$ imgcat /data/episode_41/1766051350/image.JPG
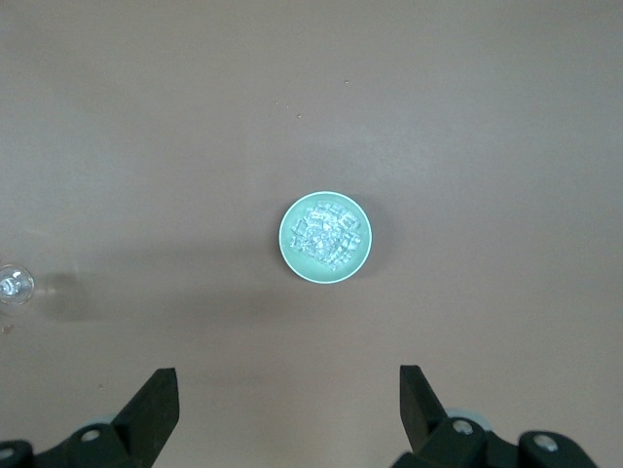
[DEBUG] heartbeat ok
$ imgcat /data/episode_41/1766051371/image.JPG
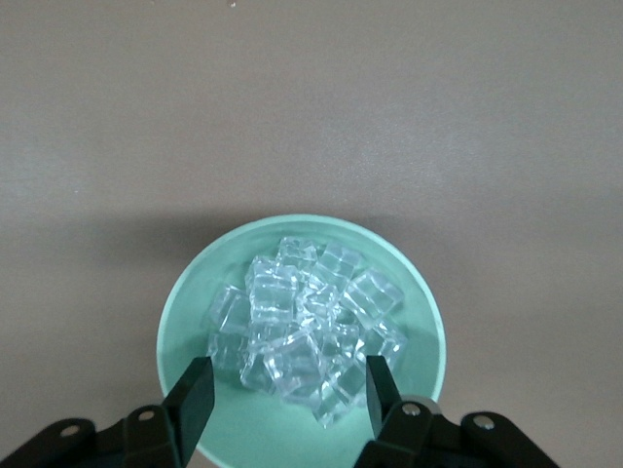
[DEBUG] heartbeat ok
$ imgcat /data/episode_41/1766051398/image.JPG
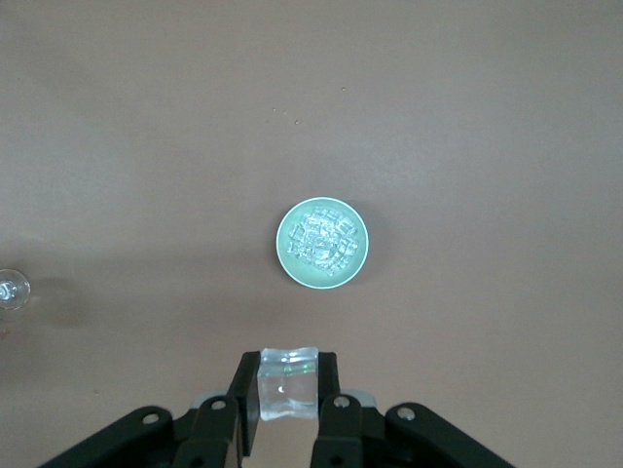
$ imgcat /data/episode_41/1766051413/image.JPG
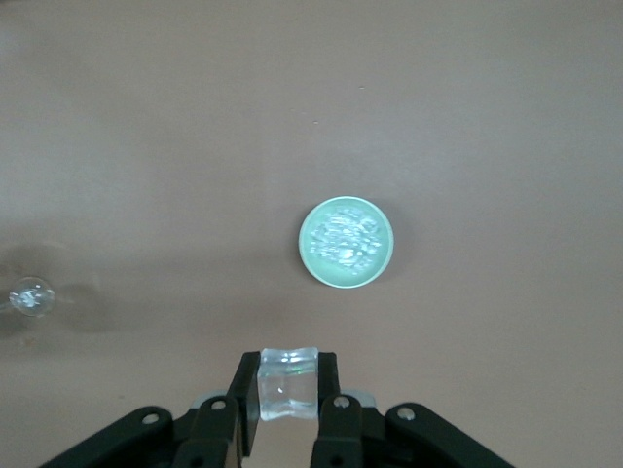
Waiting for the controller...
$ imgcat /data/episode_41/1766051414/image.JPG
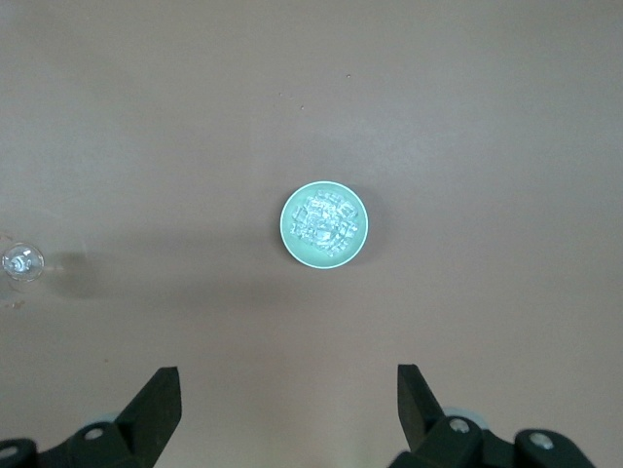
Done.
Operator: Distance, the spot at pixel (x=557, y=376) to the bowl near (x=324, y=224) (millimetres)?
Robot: 491
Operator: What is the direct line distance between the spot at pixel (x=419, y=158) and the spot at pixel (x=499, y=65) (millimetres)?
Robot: 187
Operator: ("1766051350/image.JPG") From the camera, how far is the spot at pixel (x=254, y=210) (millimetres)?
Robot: 597
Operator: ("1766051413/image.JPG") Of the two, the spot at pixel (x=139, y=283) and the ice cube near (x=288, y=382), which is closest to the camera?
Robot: ice cube near (x=288, y=382)
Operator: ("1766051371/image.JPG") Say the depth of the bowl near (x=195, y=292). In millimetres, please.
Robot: 190
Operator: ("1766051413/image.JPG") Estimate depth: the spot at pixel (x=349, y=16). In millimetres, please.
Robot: 565
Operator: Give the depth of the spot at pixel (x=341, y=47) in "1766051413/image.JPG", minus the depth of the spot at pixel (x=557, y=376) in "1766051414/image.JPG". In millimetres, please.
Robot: -86
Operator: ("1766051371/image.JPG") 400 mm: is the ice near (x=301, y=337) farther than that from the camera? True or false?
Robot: false
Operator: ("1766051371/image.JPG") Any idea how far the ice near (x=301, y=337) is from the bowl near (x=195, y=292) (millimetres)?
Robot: 61
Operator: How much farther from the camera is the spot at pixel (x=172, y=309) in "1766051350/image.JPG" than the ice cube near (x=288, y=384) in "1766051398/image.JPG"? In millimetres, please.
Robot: 475
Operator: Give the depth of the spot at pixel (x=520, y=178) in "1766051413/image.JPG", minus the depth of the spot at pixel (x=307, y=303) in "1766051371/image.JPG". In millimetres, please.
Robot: 381
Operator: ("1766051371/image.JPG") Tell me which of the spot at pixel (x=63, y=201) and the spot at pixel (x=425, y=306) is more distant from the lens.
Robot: spot at pixel (x=63, y=201)
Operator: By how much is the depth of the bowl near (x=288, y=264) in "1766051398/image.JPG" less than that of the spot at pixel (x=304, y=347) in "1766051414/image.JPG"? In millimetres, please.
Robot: 90
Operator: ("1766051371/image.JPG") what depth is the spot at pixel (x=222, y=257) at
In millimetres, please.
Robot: 187
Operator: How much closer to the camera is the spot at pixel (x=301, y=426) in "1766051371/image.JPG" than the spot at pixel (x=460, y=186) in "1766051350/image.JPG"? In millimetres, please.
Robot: 377
